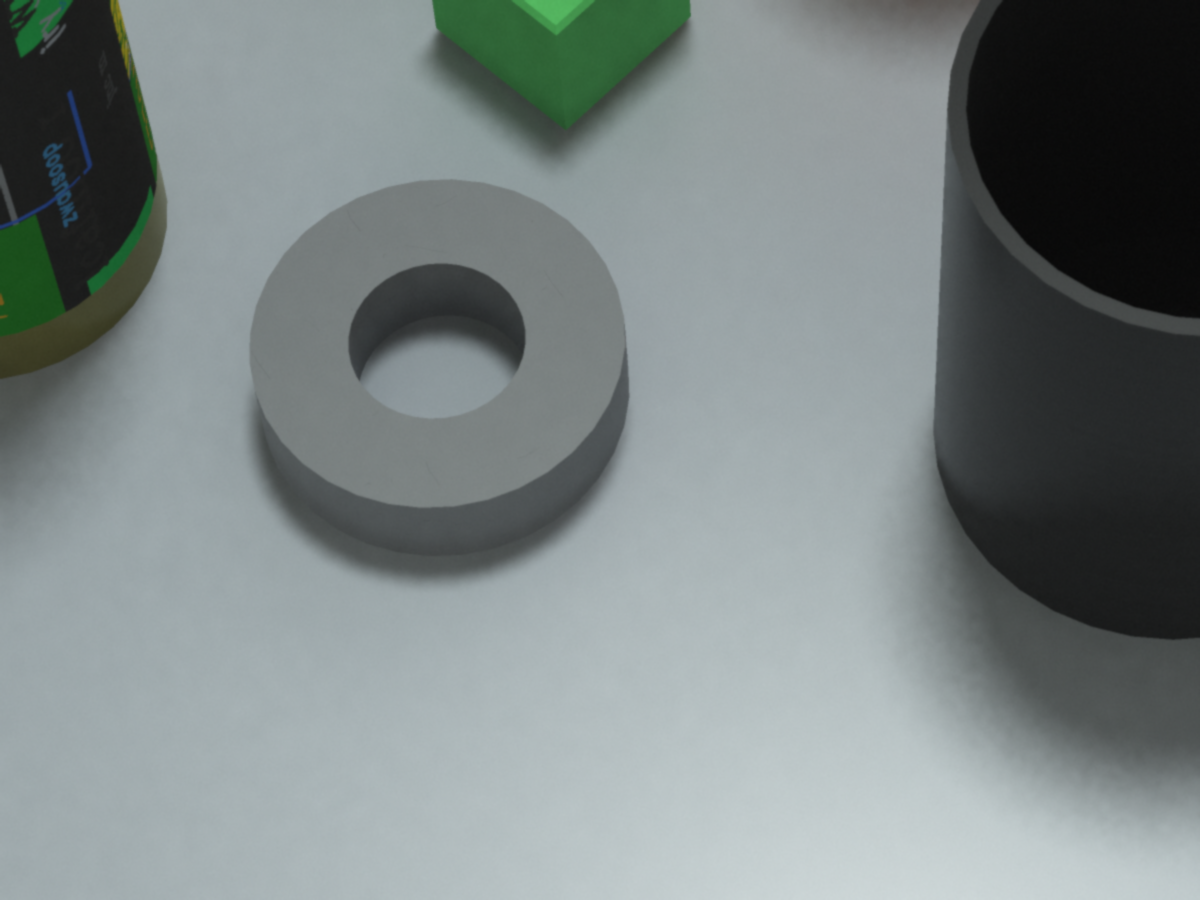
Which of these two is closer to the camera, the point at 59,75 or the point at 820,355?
the point at 59,75

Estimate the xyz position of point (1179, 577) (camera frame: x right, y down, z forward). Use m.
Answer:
(0.099, 0.022, 0.753)

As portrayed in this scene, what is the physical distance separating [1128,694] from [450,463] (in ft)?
0.413

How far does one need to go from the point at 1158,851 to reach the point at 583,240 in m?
0.152

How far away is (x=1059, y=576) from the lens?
76.6 centimetres

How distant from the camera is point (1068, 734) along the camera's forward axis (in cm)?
76.7

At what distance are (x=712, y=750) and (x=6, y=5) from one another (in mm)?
179

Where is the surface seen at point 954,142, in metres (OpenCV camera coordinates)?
(0.056, -0.049, 0.698)

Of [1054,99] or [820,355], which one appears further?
[820,355]

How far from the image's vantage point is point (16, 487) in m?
0.800

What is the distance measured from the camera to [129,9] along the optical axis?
848 mm

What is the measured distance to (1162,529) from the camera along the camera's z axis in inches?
29.06

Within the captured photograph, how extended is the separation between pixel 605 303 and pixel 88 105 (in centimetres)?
10.0

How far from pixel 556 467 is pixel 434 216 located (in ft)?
0.186

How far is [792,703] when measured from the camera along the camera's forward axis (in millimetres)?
772

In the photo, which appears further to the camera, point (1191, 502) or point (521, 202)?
point (521, 202)

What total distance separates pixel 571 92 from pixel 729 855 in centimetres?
15.3

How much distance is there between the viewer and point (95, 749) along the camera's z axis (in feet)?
2.541

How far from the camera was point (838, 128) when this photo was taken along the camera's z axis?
2.717 ft

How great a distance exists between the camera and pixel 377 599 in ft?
2.578

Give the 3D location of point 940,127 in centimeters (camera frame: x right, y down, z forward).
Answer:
(6.4, -6.1, 82.7)
